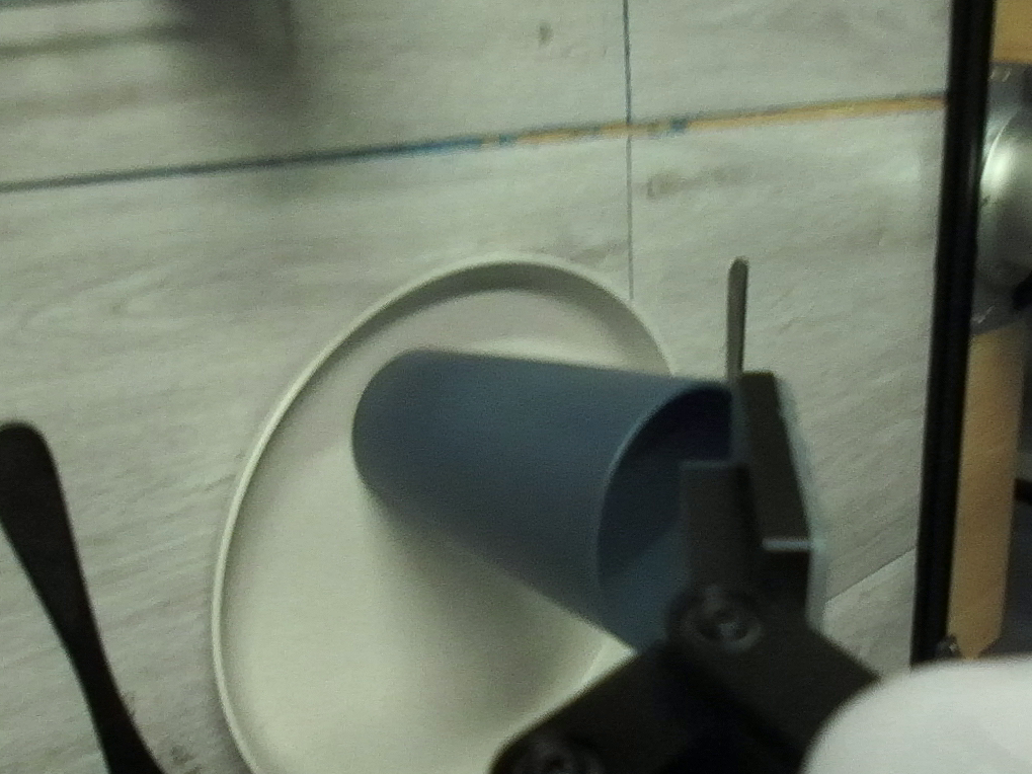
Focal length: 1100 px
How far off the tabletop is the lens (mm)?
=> 361
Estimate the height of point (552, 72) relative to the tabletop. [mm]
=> 0
